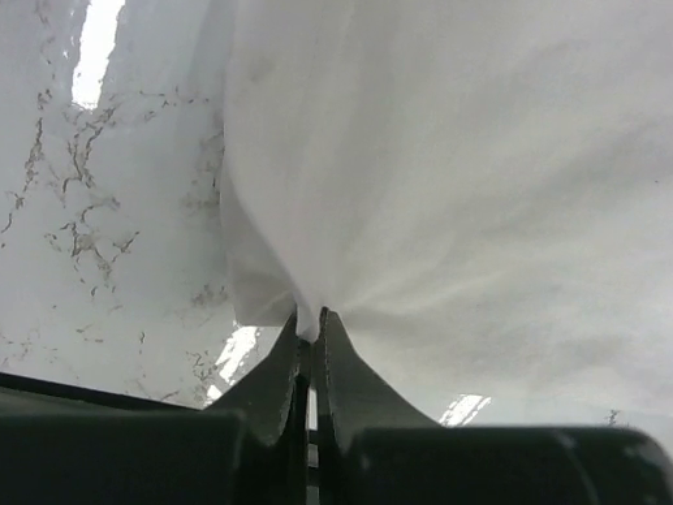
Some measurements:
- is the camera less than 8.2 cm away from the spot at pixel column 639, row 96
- no
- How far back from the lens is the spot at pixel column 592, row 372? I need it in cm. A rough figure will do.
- ~20 cm
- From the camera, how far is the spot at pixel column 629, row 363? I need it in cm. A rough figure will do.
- ~20 cm
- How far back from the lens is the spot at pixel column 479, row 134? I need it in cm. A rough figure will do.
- ~13 cm
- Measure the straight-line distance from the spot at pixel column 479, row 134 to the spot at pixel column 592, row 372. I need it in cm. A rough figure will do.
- ~12 cm
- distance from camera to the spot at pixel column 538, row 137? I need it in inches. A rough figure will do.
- ~5 in
